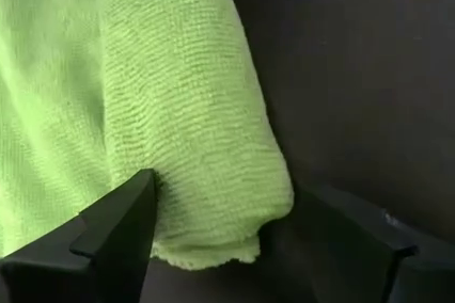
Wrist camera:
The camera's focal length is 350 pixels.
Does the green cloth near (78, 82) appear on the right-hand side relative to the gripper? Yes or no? no
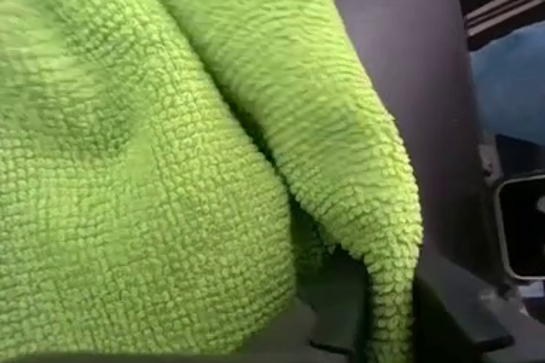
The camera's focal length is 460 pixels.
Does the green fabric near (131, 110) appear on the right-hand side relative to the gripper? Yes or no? no
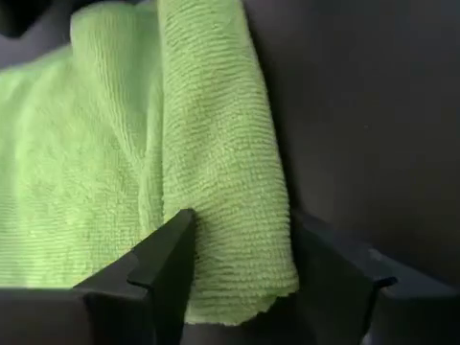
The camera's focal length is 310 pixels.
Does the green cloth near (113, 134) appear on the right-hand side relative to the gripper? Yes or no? no
